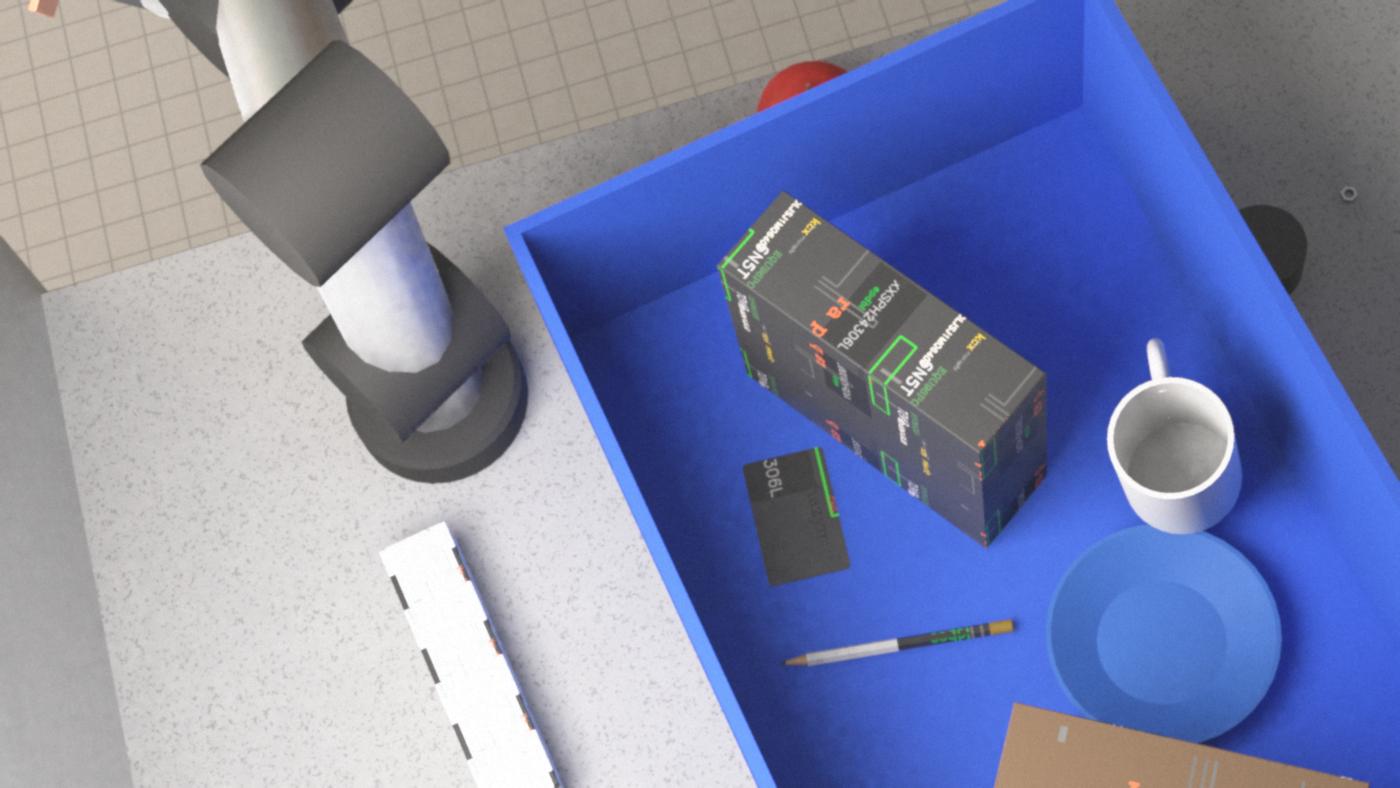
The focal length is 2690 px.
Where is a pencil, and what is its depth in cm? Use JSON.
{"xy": [903, 643], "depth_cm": 168.4}
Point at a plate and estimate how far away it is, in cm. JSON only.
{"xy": [1164, 633], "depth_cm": 167.0}
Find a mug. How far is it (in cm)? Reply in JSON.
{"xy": [1175, 451], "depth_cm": 168.3}
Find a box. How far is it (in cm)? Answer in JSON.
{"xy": [887, 368], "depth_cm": 157.6}
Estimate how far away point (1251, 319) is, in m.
1.639
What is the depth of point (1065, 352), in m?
1.753
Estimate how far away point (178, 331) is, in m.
1.841
